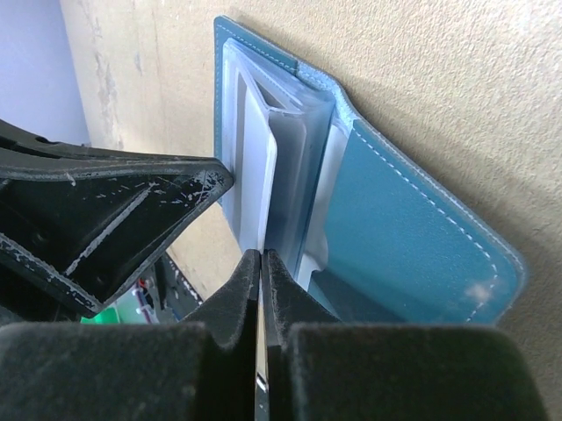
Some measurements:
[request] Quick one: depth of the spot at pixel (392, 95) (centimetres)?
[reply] Estimated at 11.2 centimetres.
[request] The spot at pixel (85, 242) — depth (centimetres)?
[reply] It's about 15.5 centimetres away.
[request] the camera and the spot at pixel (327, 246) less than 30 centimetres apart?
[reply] Yep
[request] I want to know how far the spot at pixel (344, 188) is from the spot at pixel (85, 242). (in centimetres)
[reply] Just about 10.8 centimetres.
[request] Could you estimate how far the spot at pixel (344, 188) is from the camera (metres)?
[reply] The depth is 0.124 metres.
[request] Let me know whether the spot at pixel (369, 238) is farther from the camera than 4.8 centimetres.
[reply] Yep
